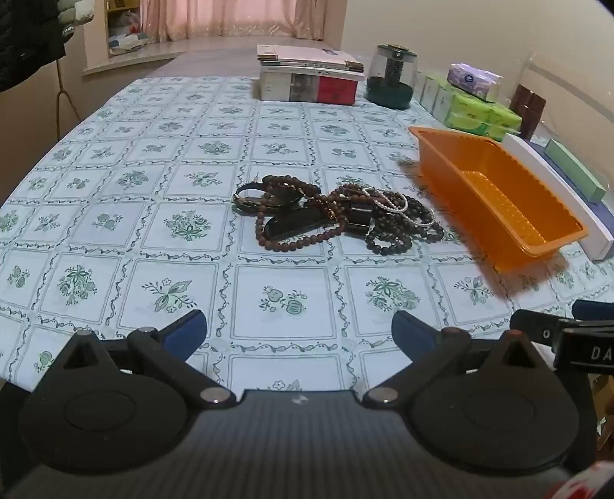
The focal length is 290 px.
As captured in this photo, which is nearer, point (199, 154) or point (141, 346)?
point (141, 346)

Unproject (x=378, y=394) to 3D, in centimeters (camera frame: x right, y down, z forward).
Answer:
(1.9, 3.6, 6.0)

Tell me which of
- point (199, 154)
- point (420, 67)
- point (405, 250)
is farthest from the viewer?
point (420, 67)

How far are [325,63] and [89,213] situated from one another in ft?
1.71

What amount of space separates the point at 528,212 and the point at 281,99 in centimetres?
53.2

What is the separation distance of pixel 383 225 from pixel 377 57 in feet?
1.69

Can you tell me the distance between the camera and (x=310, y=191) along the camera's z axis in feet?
0.97

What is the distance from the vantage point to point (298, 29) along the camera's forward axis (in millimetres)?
1601

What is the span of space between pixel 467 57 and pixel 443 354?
1.78 m

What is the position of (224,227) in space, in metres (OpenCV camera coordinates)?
(-0.076, -0.016, 0.280)

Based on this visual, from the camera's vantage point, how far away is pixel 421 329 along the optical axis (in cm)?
10.7

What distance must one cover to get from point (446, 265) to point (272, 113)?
1.357 ft

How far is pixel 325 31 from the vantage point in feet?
5.05

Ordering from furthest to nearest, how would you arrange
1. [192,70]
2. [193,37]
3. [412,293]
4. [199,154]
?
[193,37] > [192,70] > [199,154] > [412,293]

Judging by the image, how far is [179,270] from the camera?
0.779 ft

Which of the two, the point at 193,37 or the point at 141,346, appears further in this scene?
the point at 193,37

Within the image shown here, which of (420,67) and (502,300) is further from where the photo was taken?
(420,67)

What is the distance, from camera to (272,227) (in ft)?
0.89

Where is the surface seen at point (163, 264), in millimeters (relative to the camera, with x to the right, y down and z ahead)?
(-124, 19, 239)

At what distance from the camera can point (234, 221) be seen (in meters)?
0.29

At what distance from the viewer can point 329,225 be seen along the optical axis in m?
0.30

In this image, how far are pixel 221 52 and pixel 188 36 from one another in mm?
998

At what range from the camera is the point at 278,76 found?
1.743ft
